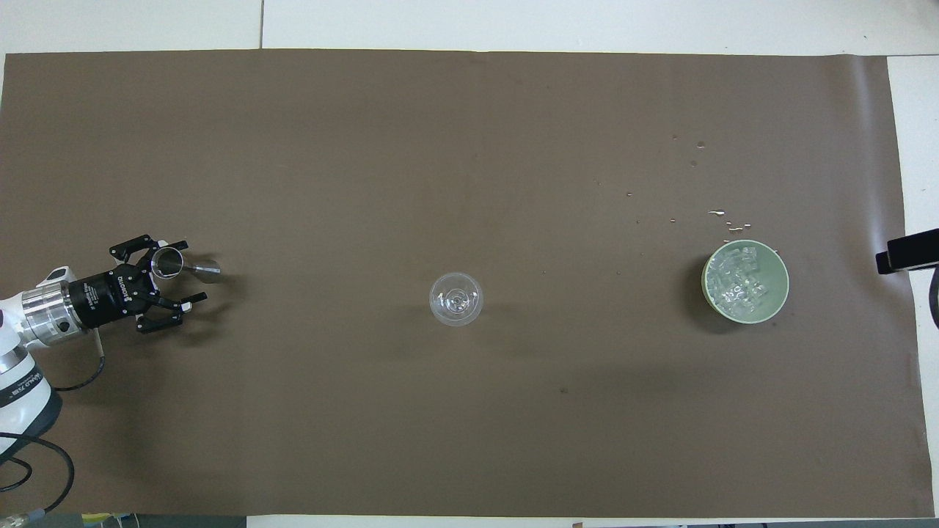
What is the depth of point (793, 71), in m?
0.891
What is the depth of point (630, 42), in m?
0.904
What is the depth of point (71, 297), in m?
0.729
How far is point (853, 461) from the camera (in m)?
0.818
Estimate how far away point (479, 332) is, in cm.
84.3
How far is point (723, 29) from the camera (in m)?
0.908
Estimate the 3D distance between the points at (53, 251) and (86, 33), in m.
0.403
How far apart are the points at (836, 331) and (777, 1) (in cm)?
59.7
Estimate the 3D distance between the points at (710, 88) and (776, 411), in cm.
56.4
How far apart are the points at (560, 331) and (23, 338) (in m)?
0.778
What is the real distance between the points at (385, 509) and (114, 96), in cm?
85.4
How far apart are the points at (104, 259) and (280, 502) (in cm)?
50.7
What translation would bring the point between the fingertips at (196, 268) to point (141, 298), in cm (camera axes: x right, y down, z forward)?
-5.6, 4.4, -5.2
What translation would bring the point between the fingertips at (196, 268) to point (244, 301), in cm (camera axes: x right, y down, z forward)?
6.1, 5.5, 3.4
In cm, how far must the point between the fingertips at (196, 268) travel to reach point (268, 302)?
12.1
